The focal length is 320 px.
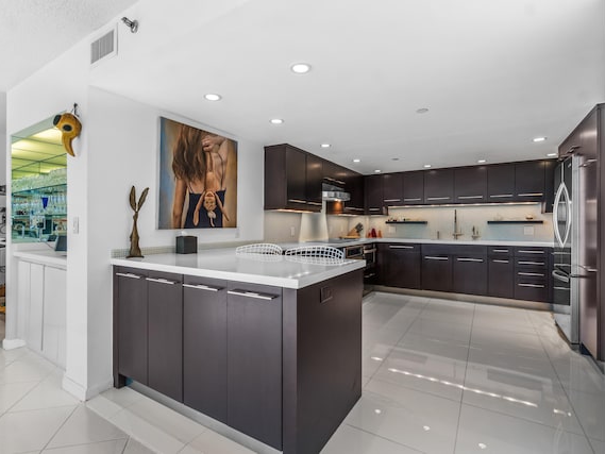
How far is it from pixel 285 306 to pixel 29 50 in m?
2.67

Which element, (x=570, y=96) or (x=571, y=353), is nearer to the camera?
(x=570, y=96)

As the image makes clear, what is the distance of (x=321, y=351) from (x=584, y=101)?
288 centimetres

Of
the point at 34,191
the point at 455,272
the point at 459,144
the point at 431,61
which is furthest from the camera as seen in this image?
the point at 455,272

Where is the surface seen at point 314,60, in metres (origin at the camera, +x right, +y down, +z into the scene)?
(0.07, -1.00, 1.90)

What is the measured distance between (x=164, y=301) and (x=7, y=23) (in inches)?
80.5

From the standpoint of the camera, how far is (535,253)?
4589 mm

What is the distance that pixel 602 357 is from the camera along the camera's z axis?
267 centimetres

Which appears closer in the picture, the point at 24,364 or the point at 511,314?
the point at 24,364

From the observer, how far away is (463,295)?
5179 millimetres

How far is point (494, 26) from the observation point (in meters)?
1.59

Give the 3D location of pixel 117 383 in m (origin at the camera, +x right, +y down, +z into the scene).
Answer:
(-1.36, 1.15, 2.30)

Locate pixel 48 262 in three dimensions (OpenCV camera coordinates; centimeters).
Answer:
(-208, 29, 253)

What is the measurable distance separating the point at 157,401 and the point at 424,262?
442 centimetres

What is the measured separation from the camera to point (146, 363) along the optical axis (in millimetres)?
2121

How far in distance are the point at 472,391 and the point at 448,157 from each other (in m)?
3.40

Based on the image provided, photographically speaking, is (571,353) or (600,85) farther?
(571,353)

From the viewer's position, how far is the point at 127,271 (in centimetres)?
224

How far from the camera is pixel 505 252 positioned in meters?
4.76

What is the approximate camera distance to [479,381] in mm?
2478

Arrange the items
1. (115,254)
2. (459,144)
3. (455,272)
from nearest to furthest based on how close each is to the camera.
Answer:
(115,254)
(459,144)
(455,272)

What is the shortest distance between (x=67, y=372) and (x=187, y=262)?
49.1 inches

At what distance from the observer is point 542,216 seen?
16.9 ft
